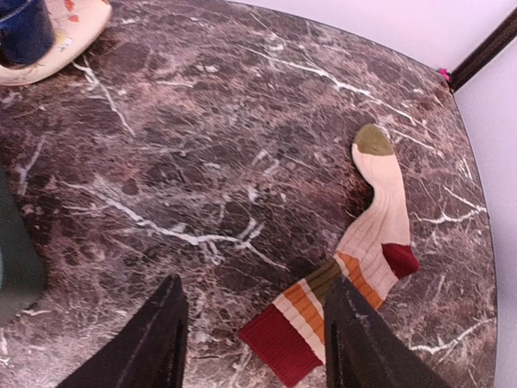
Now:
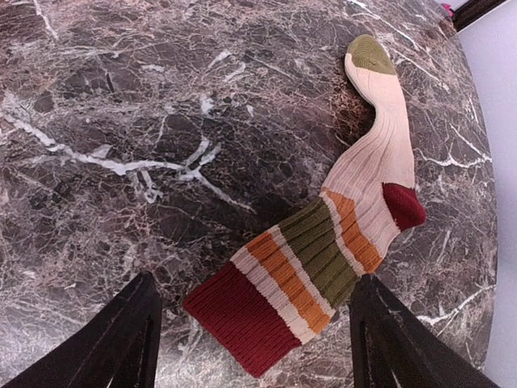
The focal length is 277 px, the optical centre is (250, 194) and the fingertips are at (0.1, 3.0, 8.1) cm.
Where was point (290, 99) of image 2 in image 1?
[311, 186]
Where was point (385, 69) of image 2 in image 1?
[385, 151]
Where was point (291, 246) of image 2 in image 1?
[314, 292]
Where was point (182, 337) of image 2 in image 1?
[237, 358]
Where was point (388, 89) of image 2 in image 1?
[387, 168]
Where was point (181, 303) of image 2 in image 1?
[237, 334]
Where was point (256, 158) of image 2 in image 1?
[288, 232]
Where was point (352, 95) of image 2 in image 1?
[358, 177]
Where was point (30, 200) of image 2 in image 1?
[124, 259]
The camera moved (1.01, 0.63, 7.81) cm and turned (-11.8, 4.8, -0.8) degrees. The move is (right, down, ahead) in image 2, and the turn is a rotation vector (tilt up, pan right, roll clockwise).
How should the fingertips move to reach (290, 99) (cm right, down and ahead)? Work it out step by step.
In image 1: (311, 186)
Lens distortion: too large to triangulate
Estimated depth ≈ 19.8 cm
Right of the camera ≈ 3.0 cm
Down from the camera ≈ -7.2 cm
Offset = (right, down, depth) − fingertips = (3.0, -7.2, 19.8) − (0.1, 3.0, 8.1) = (2.9, -10.2, 11.7) cm
If I closed now, would that point be between the fingertips? no
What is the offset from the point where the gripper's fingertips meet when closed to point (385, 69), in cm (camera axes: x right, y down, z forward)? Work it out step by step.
In image 1: (385, 151)
Lens distortion: too large to triangulate
Estimated depth ≈ 22.3 cm
Right of the camera ≈ 12.8 cm
Down from the camera ≈ -11.9 cm
Offset = (right, down, depth) − fingertips = (12.8, -11.9, 22.3) − (0.1, 3.0, 8.1) = (12.7, -14.9, 14.2) cm
If I closed now, would that point be between the fingertips? no
